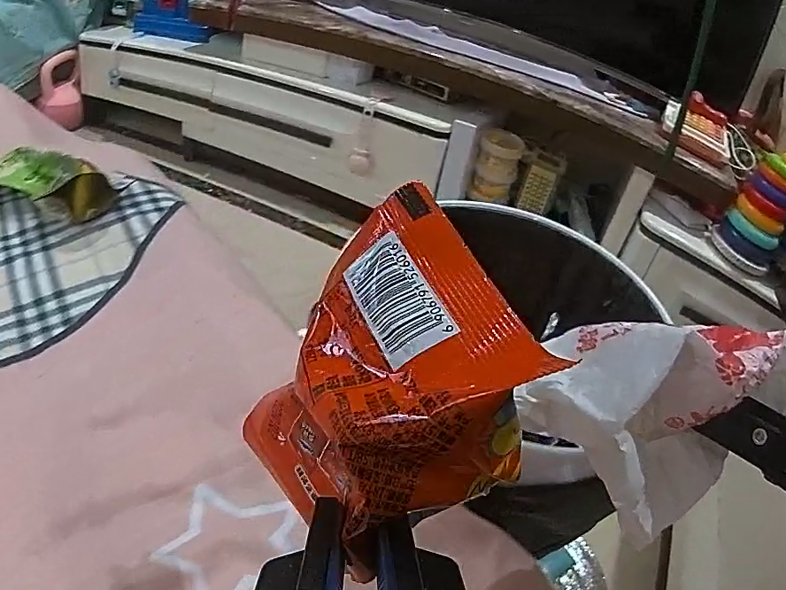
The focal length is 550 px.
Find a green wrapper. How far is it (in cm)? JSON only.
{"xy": [42, 176], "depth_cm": 29.8}
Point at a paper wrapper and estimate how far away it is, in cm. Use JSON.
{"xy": [662, 393], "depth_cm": 12.0}
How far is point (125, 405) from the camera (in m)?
0.227
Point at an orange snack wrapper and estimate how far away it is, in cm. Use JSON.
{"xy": [405, 376], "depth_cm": 10.2}
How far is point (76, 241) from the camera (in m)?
0.297
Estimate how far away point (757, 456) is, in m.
0.126
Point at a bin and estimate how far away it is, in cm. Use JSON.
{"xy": [591, 269], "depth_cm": 33.4}
